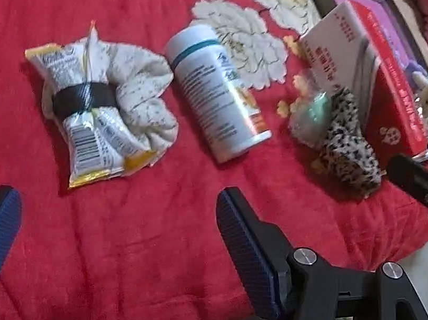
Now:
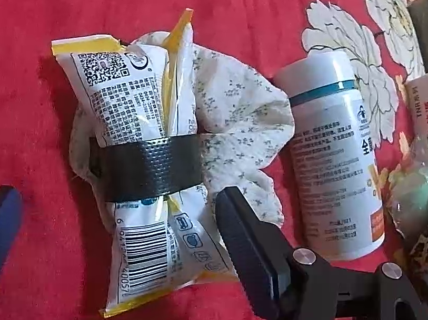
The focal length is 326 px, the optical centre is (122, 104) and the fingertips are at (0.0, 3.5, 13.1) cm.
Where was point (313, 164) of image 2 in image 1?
[195, 95]
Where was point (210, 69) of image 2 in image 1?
[114, 51]
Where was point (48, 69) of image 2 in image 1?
[25, 65]
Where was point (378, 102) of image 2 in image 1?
[264, 57]
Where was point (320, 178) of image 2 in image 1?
[202, 102]
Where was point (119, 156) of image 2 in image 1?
[64, 95]
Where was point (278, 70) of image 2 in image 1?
[165, 46]
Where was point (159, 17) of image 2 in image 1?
[85, 31]
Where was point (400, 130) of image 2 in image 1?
[294, 74]
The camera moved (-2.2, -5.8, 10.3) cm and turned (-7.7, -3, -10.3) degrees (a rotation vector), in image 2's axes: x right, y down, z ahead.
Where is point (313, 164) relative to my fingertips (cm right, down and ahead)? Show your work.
Match in image 1: (195, 95)
Lens distortion: too large to triangulate
Depth by eye: about 14.0 cm
Right of the camera: about 9.5 cm
Down from the camera: about 3.0 cm
From the fingertips = (right, down, depth) - fingertips = (9.5, 3.0, 14.0) - (0.0, 3.5, 13.1) = (9.5, -0.5, 0.9) cm
Is that point where the fingertips would close? no
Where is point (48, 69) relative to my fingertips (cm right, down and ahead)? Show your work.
Match in image 1: (25, 65)
Lens distortion: small
Corrected for the turn = (25, 65) rotated by (7.7, 3, 10.3) degrees = (53, 5)
Disparity in y = 5 - 69 = -64 px
Pixels from centre = 5 - 104 = -99 px
Depth = (focal length * move down - pixels from centre * move ahead) / disparity = (326 * (-5.8) - (-99) * 10.3) / (-64) = (-1890.8 - (-1019.7)) / (-64) = -871.1 / (-64) = 13.6 cm
Right of the camera = (x - centre x) * depth / focal length = (48 - 122) * 13.6 / 326 = -3.1 cm
Down from the camera = (y - centre y) * depth / focal length = (69 - 104) * 13.6 / 326 = -1.5 cm
From the fingertips = (right, down, depth) - fingertips = (-3.1, -1.5, 13.6) - (0.0, 3.5, 13.1) = (-3.1, -5.0, 0.5) cm
Is that point where the fingertips would close? no
